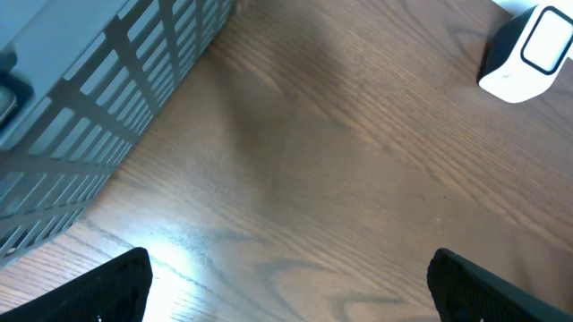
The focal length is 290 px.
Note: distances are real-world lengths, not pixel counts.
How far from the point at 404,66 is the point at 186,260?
1.344 feet

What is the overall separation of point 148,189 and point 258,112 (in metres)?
0.164

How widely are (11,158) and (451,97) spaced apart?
1.697 feet

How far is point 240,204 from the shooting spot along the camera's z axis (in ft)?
1.196

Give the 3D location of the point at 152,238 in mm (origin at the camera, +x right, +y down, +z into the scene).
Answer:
(-158, 89, 336)

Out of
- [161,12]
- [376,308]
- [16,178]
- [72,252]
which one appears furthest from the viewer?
[376,308]

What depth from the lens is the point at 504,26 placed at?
0.467 meters

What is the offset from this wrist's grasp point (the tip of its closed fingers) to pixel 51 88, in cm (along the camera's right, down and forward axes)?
(-10.2, -6.5, 3.0)

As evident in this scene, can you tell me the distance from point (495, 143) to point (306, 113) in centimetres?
32.6

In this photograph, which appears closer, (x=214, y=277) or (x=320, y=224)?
(x=214, y=277)

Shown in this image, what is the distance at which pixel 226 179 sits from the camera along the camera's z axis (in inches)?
14.29

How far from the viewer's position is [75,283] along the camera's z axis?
69 mm

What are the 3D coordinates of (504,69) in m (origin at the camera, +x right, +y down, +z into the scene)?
(0.320, -0.137, 0.427)

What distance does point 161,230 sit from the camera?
13.37 inches

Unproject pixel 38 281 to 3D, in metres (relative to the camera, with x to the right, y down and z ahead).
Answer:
(-0.265, 0.127, 0.305)

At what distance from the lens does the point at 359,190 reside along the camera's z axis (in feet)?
1.332

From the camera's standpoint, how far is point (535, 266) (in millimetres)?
470

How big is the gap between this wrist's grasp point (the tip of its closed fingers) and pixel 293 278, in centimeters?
30.1

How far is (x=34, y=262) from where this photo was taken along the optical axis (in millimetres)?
306

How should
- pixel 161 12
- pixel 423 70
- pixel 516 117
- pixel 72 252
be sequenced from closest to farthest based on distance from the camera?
pixel 161 12 → pixel 72 252 → pixel 423 70 → pixel 516 117

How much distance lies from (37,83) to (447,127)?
485mm

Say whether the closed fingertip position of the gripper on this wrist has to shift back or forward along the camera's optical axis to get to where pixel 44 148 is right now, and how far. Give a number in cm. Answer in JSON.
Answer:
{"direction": "forward", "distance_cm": 5.7}

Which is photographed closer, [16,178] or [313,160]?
[16,178]

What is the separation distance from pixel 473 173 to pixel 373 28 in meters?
0.275

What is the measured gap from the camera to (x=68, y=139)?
171 millimetres

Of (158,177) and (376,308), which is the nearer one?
(158,177)

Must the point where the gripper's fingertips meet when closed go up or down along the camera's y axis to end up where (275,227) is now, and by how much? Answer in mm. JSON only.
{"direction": "down", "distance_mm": 51}
